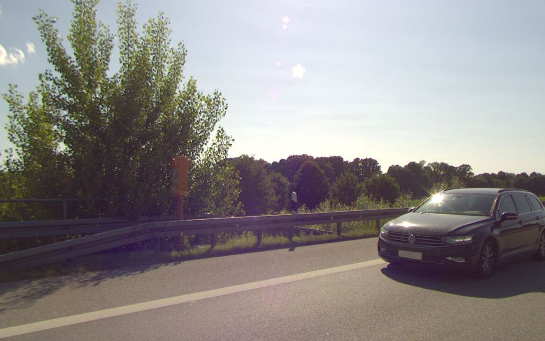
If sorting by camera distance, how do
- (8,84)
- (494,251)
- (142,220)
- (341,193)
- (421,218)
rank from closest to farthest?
(494,251) < (421,218) < (142,220) < (8,84) < (341,193)

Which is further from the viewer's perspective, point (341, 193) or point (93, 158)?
point (341, 193)

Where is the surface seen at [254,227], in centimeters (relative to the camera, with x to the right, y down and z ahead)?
(-41, 130, 1008)

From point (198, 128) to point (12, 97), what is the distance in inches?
190

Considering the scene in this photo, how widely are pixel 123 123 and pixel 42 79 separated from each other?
2.49m

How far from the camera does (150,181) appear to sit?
10163 mm

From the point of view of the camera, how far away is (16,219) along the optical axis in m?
8.84

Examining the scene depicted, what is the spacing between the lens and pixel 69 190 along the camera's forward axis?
8.80m

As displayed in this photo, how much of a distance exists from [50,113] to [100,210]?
3.37m

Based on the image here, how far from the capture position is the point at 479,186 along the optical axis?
9388 mm

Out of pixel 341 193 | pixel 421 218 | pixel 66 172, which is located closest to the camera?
pixel 421 218

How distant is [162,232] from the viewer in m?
8.44

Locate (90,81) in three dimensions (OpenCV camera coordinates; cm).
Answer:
(-443, -208, 1039)

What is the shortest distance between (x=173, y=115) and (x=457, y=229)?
7.79 metres

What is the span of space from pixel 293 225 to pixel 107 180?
4.65 meters

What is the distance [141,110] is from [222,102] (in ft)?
9.09

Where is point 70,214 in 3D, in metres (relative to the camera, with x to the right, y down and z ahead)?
(-5.11, 1.07, 10.68)

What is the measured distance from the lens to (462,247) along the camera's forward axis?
6.99 m

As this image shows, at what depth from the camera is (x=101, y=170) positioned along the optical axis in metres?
10.0

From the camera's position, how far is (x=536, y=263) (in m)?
8.43

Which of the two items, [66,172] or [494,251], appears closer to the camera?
[494,251]

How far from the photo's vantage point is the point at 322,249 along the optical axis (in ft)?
31.9

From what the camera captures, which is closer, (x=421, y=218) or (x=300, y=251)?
(x=421, y=218)
